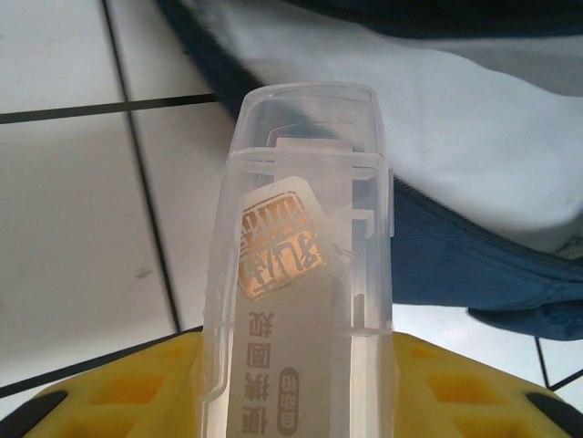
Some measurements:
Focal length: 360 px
In this image, the depth of the spot at pixel (63, 50) is roughly 0.145 m.
Looking through the camera, the spot at pixel (335, 323) is about 0.080 m away.
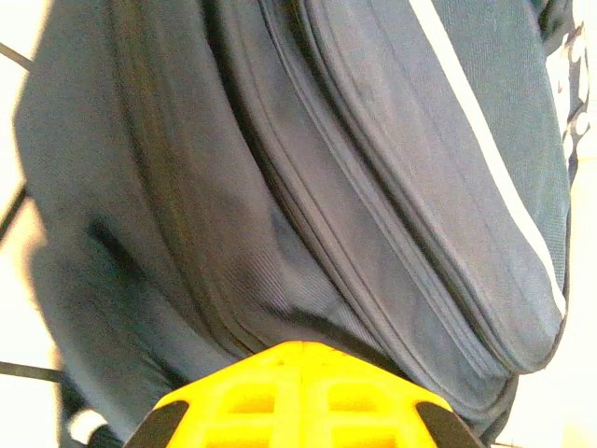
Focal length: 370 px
In this image, the depth of the spot at pixel (160, 192) is roughly 0.119 m.
Looking through the camera, the spot at pixel (413, 362) is about 0.151 m away.
